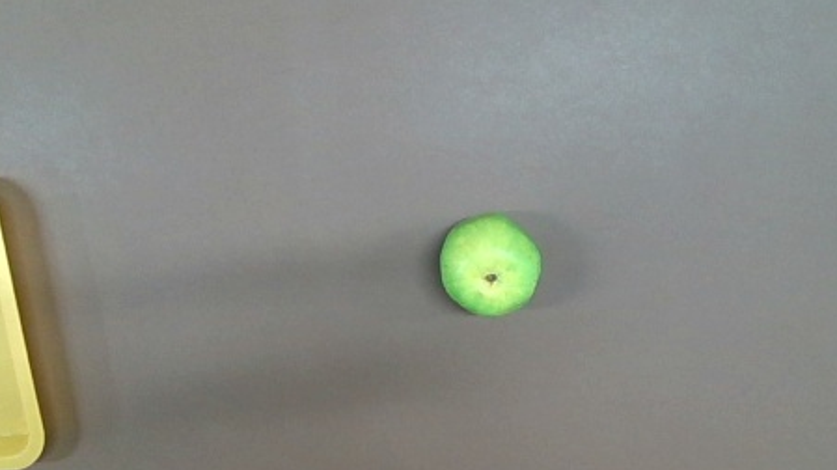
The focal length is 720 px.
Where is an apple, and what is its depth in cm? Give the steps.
Pixel: (489, 262)
Endpoints: (491, 213), (491, 316)
Size in pixels = 316 - 213 = 103 px
True size ≈ 7.8 cm
Distance from the camera = focal length × true size / size in pixels = 720 × 7.8 / 103 = 54.5 cm
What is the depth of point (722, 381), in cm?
59.8
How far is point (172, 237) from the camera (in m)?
0.619
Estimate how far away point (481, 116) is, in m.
0.574
